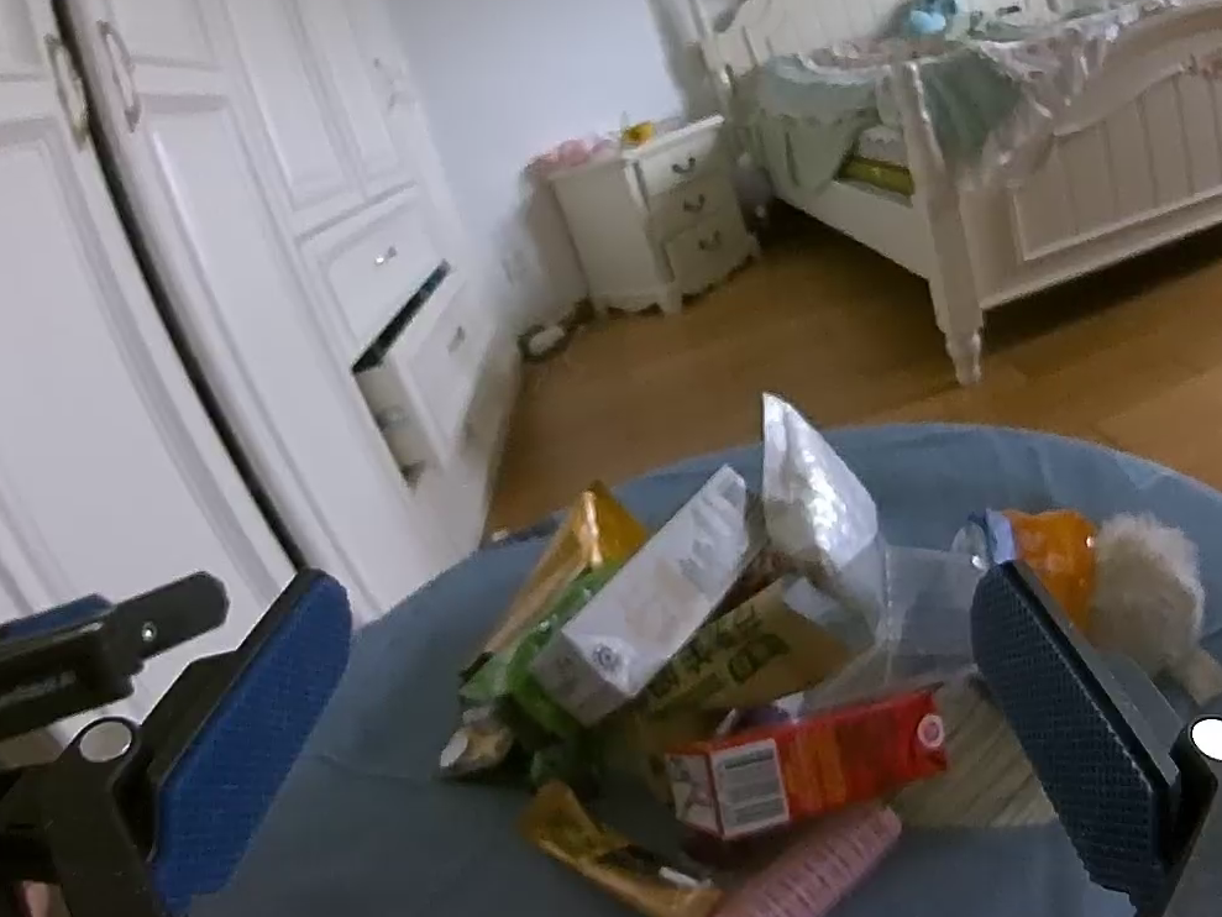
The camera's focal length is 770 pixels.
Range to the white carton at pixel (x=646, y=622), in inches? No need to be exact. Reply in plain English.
The depth of the white carton at pixel (x=646, y=622) is 11 in.

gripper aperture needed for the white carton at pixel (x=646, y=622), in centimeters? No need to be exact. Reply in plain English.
In reality, the white carton at pixel (x=646, y=622) is 4 cm wide.

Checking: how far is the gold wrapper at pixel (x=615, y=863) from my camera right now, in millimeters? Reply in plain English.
The gold wrapper at pixel (x=615, y=863) sits 244 mm from the camera.

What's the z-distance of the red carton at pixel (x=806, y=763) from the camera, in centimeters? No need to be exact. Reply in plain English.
From the lens, the red carton at pixel (x=806, y=763) is about 23 cm away.

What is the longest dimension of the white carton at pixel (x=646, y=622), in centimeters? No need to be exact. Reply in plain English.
The longest measurement of the white carton at pixel (x=646, y=622) is around 11 cm.

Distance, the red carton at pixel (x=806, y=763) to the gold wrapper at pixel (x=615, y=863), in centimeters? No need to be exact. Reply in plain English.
Taking depth into account, the red carton at pixel (x=806, y=763) and the gold wrapper at pixel (x=615, y=863) are 9 cm apart.

